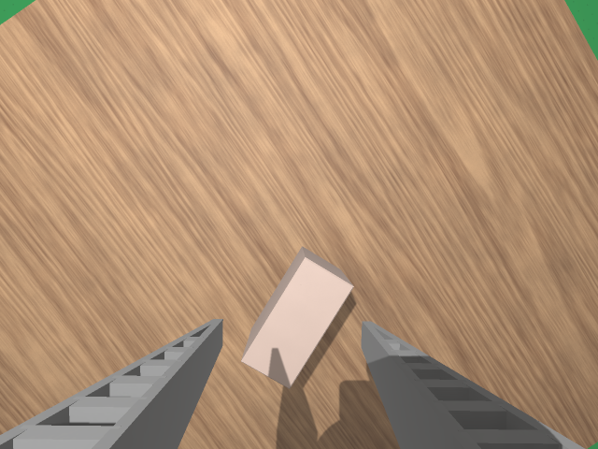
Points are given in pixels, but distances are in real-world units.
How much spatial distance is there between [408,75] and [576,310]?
311 millimetres

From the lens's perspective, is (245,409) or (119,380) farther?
(245,409)

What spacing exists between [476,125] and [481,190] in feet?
0.22

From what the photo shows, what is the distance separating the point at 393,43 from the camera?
263 mm

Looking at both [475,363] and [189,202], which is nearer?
[189,202]

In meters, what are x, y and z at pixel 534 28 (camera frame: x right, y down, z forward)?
(0.238, -0.198, 0.266)

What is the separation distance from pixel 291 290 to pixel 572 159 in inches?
12.70

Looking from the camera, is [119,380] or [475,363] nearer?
[119,380]

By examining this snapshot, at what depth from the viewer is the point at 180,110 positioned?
0.856 ft

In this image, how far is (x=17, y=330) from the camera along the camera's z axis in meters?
0.27

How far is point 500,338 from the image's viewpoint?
0.941ft

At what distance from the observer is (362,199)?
0.27 meters

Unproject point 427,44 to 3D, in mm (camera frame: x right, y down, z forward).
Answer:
(129, -180, 264)

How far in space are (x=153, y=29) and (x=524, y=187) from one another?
1.336 feet

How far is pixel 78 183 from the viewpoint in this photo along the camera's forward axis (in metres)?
0.26

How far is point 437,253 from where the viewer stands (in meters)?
0.28

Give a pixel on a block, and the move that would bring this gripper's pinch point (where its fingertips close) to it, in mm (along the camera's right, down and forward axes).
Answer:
(296, 317), offset (1, 28, 99)

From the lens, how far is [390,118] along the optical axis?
26.8 centimetres
